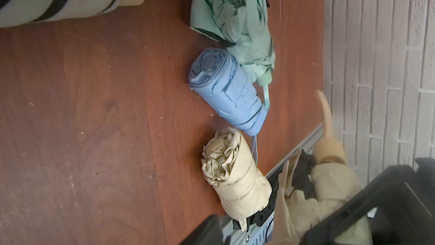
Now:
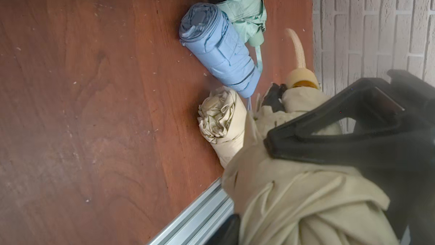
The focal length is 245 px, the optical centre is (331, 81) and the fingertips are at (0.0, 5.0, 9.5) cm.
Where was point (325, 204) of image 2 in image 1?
out of view
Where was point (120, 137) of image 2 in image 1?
[122, 183]
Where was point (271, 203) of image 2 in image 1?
out of view
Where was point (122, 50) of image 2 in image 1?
[131, 98]
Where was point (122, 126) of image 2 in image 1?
[124, 172]
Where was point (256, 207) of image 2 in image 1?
out of view
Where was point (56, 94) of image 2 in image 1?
[63, 145]
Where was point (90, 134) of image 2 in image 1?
[92, 182]
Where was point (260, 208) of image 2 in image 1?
out of view
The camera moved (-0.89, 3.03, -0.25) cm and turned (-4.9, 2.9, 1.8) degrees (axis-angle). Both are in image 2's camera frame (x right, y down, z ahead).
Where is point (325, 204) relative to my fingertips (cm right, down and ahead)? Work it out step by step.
In image 1: out of view, so can't triangulate
Depth ≈ 8.5 cm
Right of the camera ≈ -0.2 cm
Down from the camera ≈ 4.0 cm
From the fingertips = (right, down, depth) − fingertips = (-0.2, 4.0, 8.5) − (0.0, 5.0, 9.5) = (-0.2, -1.0, -1.0) cm
Between the fingers? maybe
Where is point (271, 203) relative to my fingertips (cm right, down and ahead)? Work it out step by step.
In image 1: out of view, so can't triangulate
Depth ≈ 8.7 cm
Right of the camera ≈ -2.1 cm
Down from the camera ≈ 4.0 cm
From the fingertips = (right, down, depth) − fingertips = (-2.1, 4.0, 8.7) − (0.0, 5.0, 9.5) = (-2.1, -1.0, -0.8) cm
Between the fingers? maybe
